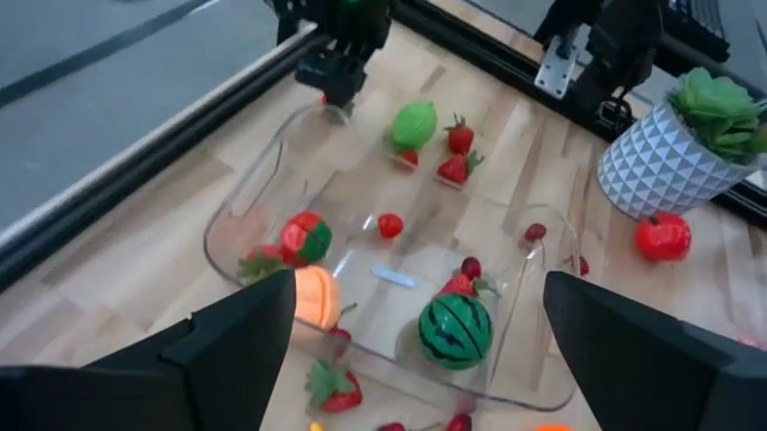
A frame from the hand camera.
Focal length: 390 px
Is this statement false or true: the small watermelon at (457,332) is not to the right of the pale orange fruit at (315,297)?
false
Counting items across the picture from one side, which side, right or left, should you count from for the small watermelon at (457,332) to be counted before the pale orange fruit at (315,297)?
right
